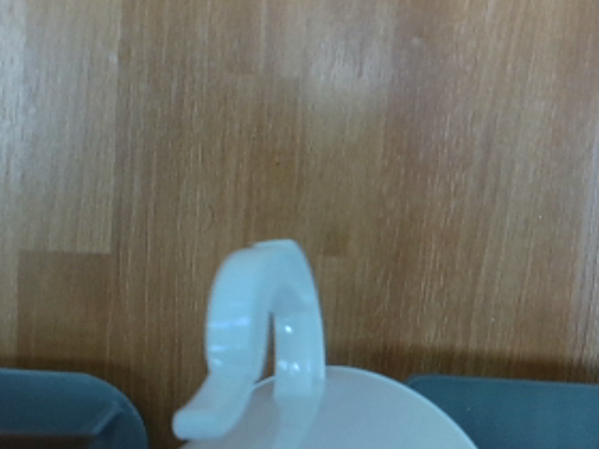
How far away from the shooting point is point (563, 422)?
0.196 meters

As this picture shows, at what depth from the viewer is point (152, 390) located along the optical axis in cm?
20.9

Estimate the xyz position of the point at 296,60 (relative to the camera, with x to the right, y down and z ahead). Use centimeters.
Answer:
(-0.1, -4.9, 19.6)

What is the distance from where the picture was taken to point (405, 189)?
20.4 cm

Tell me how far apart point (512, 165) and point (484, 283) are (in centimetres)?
3.8

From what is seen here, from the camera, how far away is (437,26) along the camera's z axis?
19.7 centimetres

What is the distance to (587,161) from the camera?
8.12 inches

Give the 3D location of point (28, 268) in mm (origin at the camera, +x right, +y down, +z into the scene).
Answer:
(-83, 13, 201)

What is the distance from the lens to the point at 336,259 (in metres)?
0.206

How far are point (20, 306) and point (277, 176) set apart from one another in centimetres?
8.8

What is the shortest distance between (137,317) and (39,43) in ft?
0.285

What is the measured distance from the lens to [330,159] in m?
0.201

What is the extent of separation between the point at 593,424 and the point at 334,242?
0.094 metres

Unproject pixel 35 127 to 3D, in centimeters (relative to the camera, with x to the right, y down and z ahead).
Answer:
(-7.8, -2.9, 19.5)

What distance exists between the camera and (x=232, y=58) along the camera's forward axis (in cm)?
19.5

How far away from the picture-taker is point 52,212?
199 mm

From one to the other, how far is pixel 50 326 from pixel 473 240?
0.135 meters

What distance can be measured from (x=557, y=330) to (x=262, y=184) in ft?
0.350
